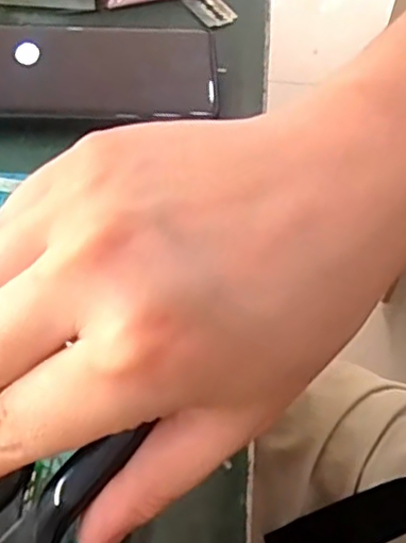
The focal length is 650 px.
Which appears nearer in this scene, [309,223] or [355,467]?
[309,223]

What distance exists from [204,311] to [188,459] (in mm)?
54

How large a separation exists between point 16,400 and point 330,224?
0.290 ft

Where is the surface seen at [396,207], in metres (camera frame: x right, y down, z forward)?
(0.050, -0.017, 0.173)

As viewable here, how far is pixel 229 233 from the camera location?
154mm

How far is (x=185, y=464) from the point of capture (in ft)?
0.590

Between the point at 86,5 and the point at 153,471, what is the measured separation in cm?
32.3

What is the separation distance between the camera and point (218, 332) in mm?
146

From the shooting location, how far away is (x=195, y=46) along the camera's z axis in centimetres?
36.5

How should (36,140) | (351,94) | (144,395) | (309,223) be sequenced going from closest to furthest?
(144,395)
(309,223)
(351,94)
(36,140)

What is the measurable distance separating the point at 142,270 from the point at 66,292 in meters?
0.019

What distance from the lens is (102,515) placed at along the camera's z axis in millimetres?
184

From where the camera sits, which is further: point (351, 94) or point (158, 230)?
point (351, 94)

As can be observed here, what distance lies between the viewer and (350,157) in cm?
17.3

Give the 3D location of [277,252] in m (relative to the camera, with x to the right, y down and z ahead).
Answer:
(0.018, -0.005, 0.156)

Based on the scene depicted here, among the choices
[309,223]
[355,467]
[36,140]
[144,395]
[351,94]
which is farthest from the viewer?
[355,467]

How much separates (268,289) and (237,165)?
3.4cm

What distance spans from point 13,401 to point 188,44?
267 mm

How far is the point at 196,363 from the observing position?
145 millimetres

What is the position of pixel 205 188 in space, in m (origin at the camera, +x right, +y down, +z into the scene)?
(0.001, -0.020, 0.158)

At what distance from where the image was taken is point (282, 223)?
0.159 m

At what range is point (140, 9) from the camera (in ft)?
1.333

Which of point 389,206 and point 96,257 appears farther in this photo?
point 389,206
